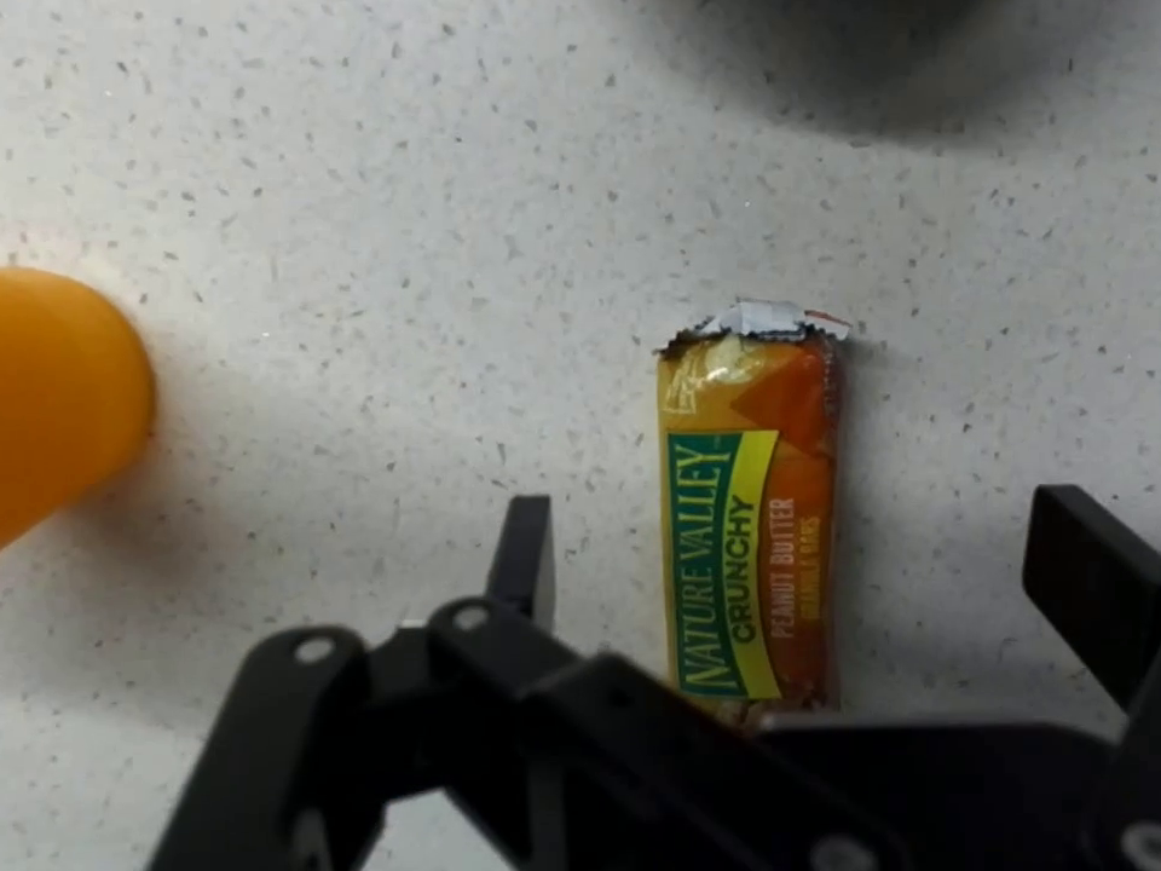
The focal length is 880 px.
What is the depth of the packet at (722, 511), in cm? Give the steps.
Physical span ≈ 3.9 cm
Opposite edges: (661, 509), (833, 516)
Apparent span = √((833 - 661)² + (516 - 509)²) = 172 px
Depth = focal length · physical span / apparent span = 880 · 3.9 / 172 = 20.0 cm
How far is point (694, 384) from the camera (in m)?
0.195
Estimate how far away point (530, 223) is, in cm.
21.2
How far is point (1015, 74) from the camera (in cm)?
19.6
